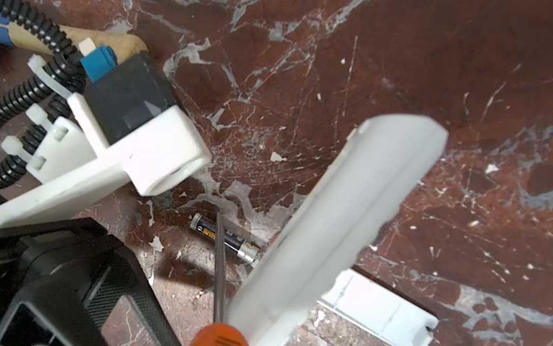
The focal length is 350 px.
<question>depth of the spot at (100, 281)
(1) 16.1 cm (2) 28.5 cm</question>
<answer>1</answer>
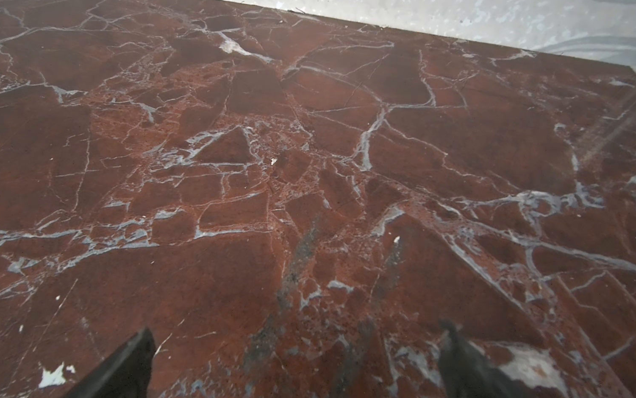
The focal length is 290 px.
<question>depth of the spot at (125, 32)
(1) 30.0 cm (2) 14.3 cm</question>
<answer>1</answer>
